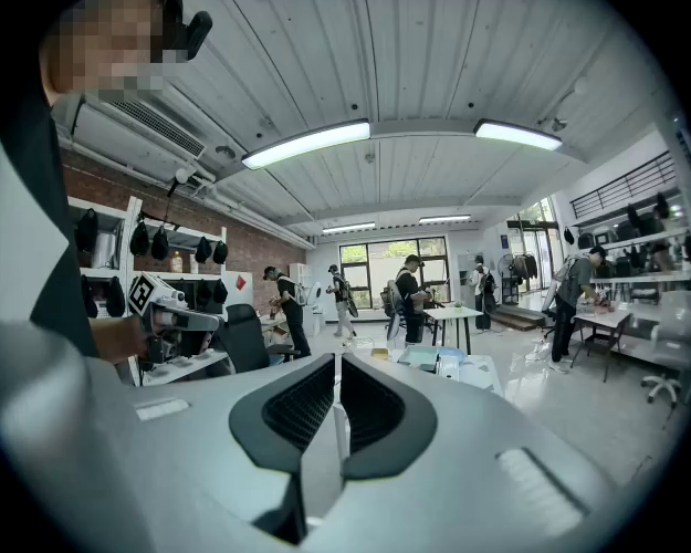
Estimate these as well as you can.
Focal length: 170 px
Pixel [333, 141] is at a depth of 47.2 in.
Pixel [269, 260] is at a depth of 139.7 in.
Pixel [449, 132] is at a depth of 45.9 in.
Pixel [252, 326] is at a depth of 59.4 in.
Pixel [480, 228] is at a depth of 167.5 in.
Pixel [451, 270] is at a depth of 177.0 in.
